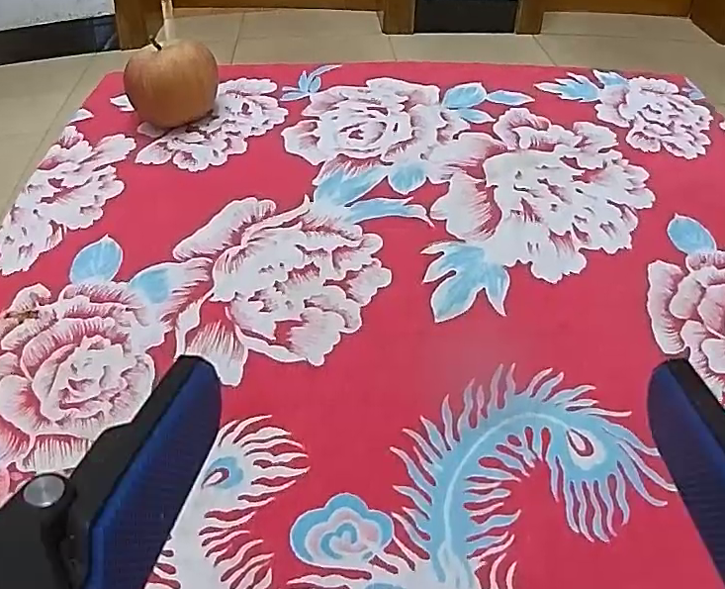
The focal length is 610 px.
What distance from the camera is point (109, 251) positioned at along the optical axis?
332 millimetres

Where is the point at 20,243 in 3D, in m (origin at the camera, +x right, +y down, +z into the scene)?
(-0.215, -0.024, 0.337)

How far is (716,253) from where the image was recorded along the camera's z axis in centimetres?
32.6

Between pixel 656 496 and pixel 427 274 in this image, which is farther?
pixel 427 274

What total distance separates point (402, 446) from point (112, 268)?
0.19 meters

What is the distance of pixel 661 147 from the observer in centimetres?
40.9

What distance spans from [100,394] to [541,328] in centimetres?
21.5

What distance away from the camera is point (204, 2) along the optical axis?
6.543ft

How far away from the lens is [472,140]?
0.41 meters

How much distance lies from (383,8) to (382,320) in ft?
5.90

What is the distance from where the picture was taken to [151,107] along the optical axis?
399mm

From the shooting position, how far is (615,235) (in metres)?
0.34

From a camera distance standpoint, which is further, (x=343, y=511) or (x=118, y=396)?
(x=118, y=396)

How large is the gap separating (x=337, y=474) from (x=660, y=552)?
0.13 m

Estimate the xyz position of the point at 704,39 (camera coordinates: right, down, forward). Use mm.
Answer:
(1321, -963, 1932)

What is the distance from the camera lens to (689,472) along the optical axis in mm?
90

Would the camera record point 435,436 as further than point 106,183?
No

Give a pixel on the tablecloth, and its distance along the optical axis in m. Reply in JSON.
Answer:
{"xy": [407, 355], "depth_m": 0.283}
